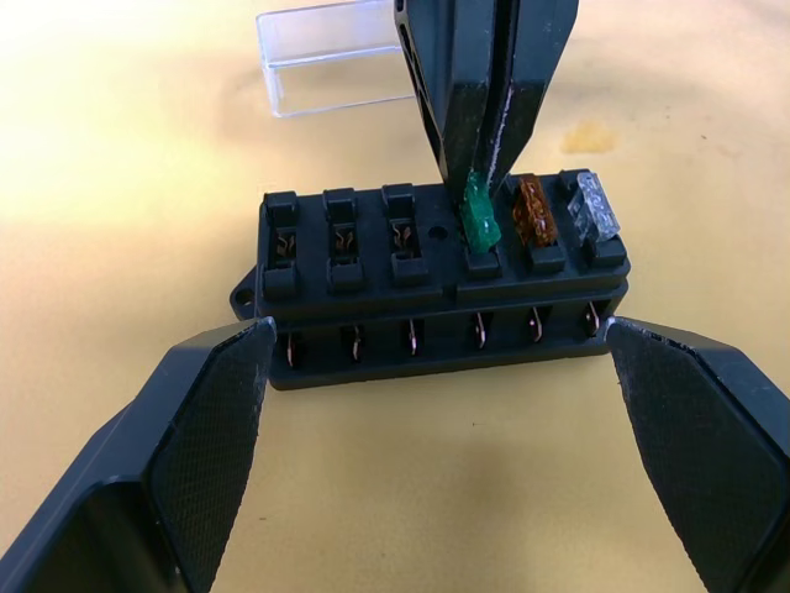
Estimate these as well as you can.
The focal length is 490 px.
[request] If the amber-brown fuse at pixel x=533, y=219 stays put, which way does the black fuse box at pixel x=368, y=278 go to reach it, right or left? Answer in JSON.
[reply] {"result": "right"}
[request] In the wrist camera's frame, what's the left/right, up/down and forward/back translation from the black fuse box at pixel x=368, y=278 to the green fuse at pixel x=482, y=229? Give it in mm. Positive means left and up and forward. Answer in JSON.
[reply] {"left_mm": -29, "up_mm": 13, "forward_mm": -3}
